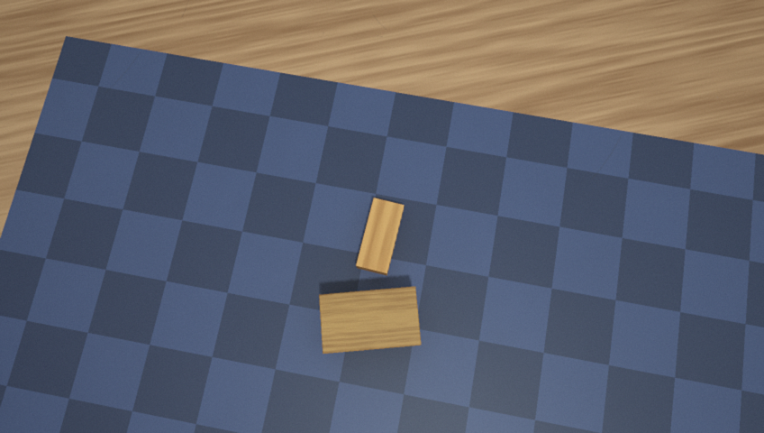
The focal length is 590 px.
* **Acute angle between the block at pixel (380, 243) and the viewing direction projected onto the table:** 17 degrees
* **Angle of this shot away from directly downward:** 12 degrees
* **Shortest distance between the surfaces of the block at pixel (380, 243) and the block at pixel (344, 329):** 0.4 inches
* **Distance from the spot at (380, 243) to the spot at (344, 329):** 2.1 inches
